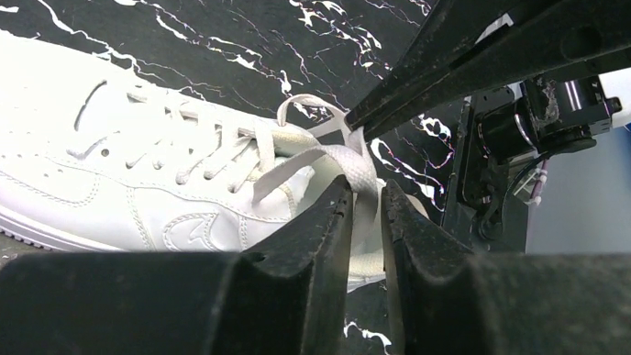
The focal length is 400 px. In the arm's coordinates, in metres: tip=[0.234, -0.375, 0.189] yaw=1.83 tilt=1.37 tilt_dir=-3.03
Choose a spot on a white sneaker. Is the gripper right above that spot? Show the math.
White sneaker: pixel (137, 169)
Where the gripper would land: (228, 251)
Gap right in the picture ≈ -0.071 m
Gap up in the picture ≈ 0.022 m
Picture right, in the arm's axes = (cos(yaw), sin(yaw)) = (cos(1.83), sin(1.83)) = (-0.256, 0.967)
Picture up, in the arm's axes = (-sin(yaw), cos(yaw)) = (-0.967, -0.256)
Move = gap right × picture right + gap up × picture up = -0.071 × (-0.256, 0.967) + 0.022 × (-0.967, -0.256) = (-0.003, -0.074) m
New position = tip + move = (0.234, -0.375) + (-0.003, -0.074) = (0.231, -0.449) m
Distance to move = √((-0.003)² + (-0.074)²) = 0.074 m
Lined up (within 0.02 m)? 0.074 ≥ 0.02, so no
